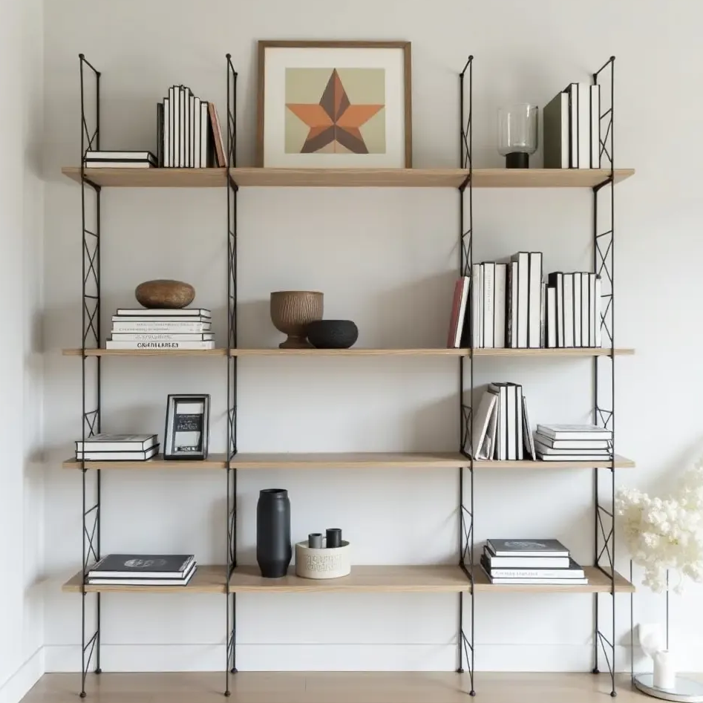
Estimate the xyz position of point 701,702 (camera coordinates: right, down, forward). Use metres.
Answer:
(1.24, 1.25, 2.69)

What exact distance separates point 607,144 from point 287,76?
4.19 ft

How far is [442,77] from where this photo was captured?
299 cm

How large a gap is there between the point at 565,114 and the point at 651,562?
1623 mm

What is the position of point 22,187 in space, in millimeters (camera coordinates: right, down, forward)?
(-1205, -601, 2779)

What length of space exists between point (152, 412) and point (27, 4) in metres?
1.59

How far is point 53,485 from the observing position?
117 inches

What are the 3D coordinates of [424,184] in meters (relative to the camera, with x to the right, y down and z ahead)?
(0.28, -0.64, 2.93)

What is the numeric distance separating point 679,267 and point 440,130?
1.08 metres

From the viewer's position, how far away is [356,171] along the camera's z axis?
2720 millimetres

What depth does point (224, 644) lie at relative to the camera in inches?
117

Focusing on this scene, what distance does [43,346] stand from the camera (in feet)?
9.74

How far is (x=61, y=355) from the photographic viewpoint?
2968mm

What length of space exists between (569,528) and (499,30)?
1.97m

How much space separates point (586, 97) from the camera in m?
2.73

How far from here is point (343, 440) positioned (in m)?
2.98

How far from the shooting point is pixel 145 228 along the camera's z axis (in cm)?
298

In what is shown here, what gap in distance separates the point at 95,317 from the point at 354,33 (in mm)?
1505
